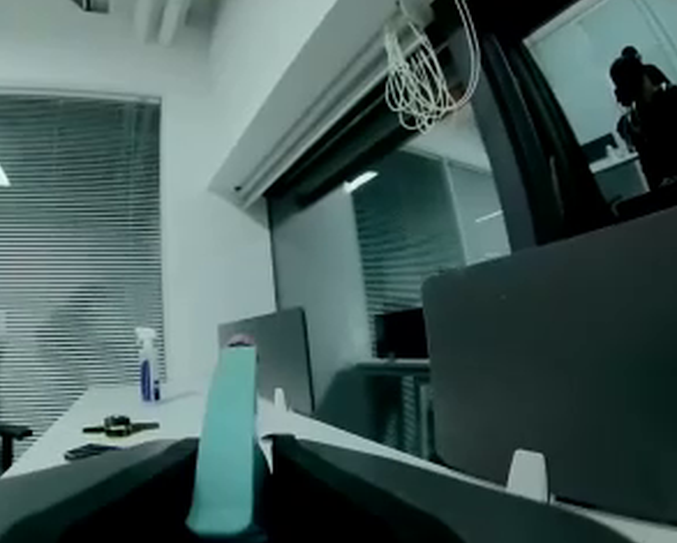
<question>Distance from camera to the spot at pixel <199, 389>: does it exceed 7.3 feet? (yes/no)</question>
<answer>No.</answer>
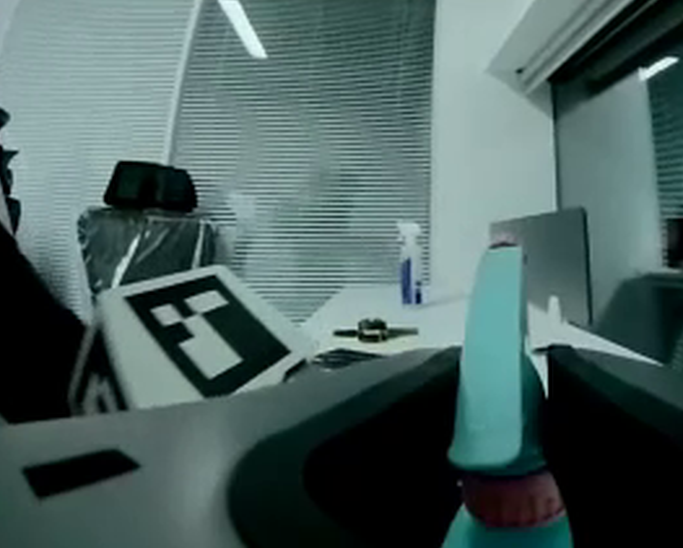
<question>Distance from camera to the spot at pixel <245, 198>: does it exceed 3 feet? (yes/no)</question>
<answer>Yes.</answer>
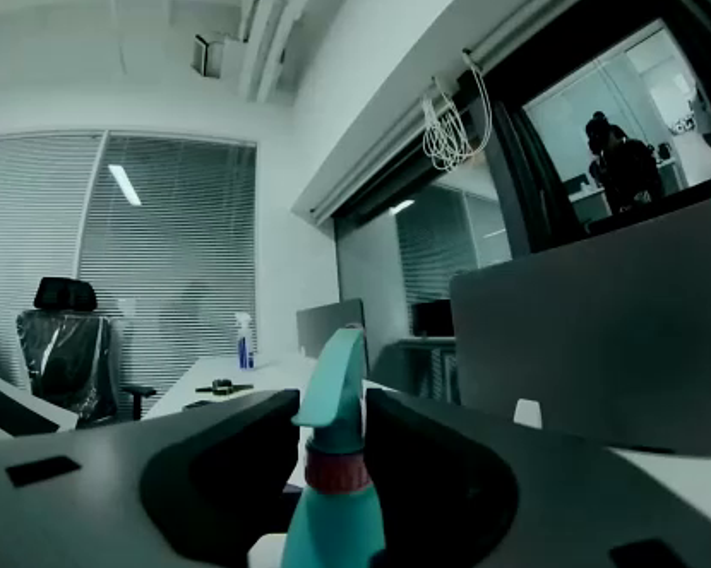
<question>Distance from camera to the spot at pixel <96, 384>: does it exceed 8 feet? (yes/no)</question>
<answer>No.</answer>
